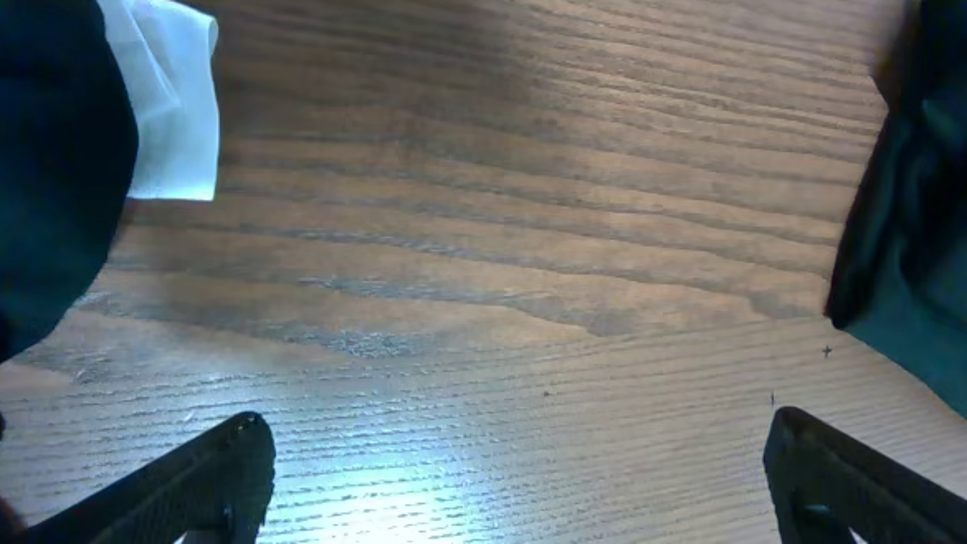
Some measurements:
Q: What distance along the pointing axis separates the jaws from the black garment at x=53, y=114 (inches)?
A: around 1.6 in
Q: To line the hand up with the black garment at x=53, y=114, how far left or right, and how far up or down (inches)?
A: left 3.7 in, up 1.9 in
Q: Question for the scene: gripper goes 2 in ahead in its facing direction — is the dark garment at x=931, y=281 still beyond it?
A: yep
